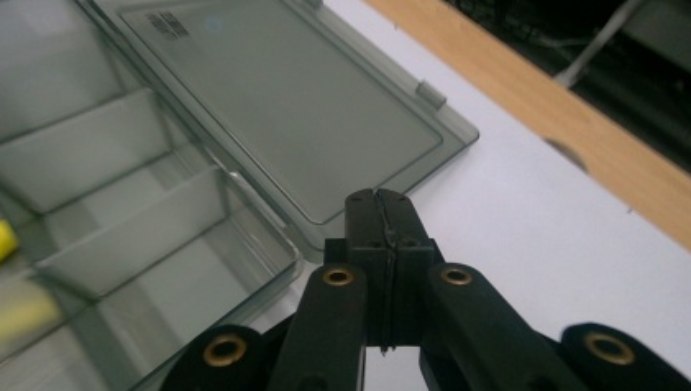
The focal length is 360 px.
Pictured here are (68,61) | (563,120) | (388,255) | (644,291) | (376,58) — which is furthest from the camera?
(563,120)

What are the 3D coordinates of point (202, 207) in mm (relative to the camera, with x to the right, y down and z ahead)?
(-58, 5, 145)

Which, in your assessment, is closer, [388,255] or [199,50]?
[388,255]

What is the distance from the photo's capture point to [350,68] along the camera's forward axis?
238 millimetres

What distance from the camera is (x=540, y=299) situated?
0.178 meters

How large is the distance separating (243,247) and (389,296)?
99mm

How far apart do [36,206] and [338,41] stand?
0.194m

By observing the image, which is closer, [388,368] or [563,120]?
[388,368]

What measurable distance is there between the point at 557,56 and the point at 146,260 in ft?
5.913

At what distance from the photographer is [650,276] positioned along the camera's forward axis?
19.7cm

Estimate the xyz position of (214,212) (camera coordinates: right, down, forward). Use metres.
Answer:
(-0.057, 0.008, 0.155)

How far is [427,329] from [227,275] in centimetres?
10.7

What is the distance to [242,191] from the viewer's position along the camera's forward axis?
13.1 centimetres

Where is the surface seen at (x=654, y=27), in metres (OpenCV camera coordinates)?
(1.010, -0.551, 1.167)

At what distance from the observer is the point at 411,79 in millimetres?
239

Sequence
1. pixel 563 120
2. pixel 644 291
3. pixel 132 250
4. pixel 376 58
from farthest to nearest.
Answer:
pixel 563 120 → pixel 376 58 → pixel 644 291 → pixel 132 250

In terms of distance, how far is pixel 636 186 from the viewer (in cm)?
25.7

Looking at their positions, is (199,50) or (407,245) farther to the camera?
(199,50)

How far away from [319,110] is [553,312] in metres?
0.166

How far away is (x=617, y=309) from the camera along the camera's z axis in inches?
7.21

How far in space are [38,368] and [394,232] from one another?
139mm

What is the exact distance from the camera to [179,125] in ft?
0.478

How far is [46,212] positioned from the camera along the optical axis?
0.502 feet
